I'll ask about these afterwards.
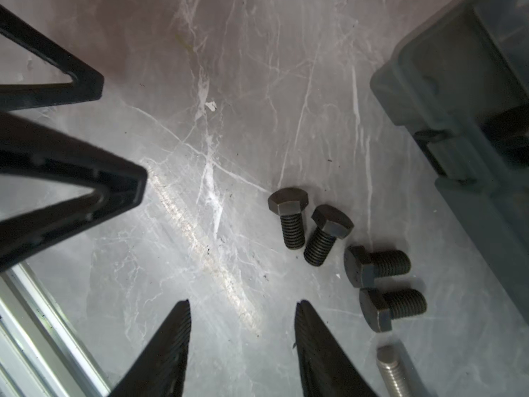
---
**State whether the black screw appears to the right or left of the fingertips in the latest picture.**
right

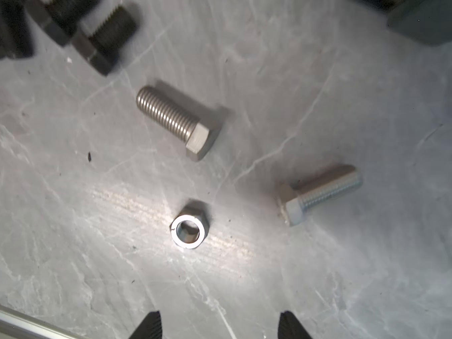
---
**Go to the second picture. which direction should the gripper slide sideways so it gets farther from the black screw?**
right

